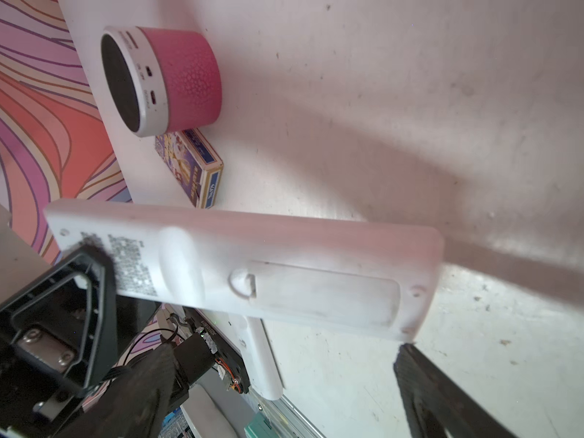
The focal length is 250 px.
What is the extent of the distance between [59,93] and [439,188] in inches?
25.03

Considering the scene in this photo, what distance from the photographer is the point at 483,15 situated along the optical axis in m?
0.078

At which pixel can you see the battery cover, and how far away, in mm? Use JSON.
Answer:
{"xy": [323, 292], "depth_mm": 95}

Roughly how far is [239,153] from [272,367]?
230 mm

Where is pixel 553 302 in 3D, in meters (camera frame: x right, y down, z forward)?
(0.095, 0.028, 0.092)

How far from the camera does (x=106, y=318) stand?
126mm

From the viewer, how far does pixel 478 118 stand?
0.088 metres

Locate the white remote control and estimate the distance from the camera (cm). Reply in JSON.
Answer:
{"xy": [237, 265], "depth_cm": 10.1}

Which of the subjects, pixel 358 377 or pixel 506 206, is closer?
pixel 506 206

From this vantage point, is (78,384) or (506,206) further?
(78,384)

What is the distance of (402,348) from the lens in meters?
0.095

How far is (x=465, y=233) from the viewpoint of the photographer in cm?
10.4

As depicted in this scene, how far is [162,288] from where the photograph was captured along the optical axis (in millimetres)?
118

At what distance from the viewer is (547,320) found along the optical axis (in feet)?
0.313

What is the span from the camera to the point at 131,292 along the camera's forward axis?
125 mm

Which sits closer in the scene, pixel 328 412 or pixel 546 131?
pixel 546 131

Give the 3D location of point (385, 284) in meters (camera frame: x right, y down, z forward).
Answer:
(0.033, 0.022, 0.089)

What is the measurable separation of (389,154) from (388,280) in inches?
2.17

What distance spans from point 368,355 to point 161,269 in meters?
0.145
